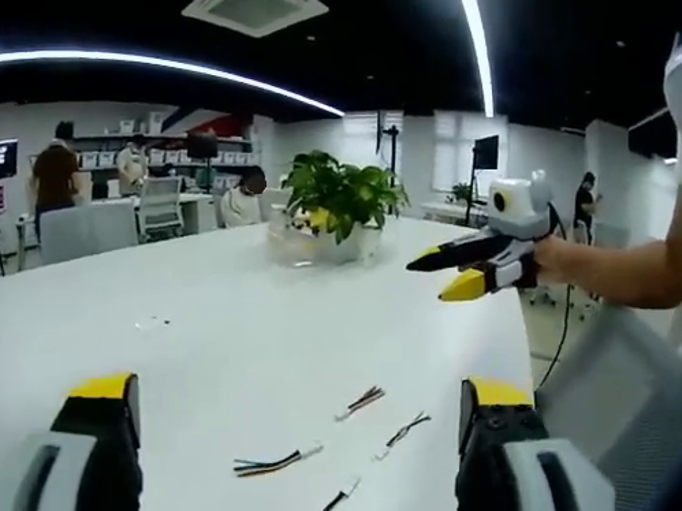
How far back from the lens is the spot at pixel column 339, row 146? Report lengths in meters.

5.53 m

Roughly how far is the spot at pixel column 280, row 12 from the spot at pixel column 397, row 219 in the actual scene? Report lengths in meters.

2.14 m

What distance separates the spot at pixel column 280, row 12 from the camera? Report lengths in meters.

1.90 m

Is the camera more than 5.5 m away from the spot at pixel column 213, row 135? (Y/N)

N

